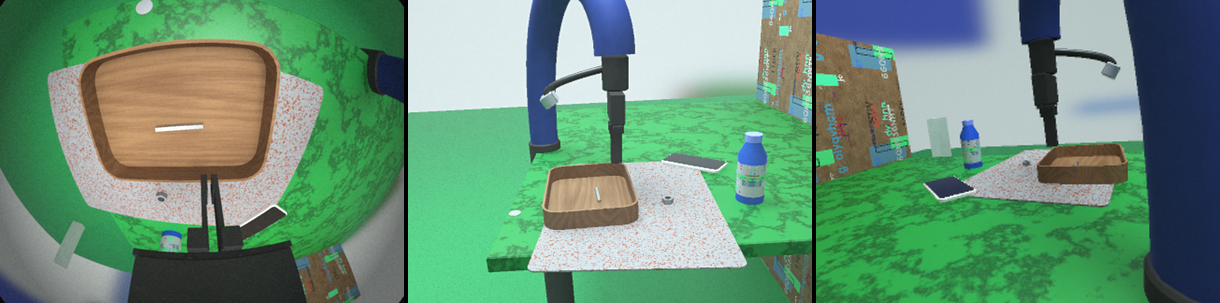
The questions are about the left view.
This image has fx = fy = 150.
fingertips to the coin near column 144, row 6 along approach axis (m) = 0.069
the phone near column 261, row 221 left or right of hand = right
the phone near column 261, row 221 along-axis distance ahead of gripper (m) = 0.044
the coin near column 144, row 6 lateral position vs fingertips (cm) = left: 7.3
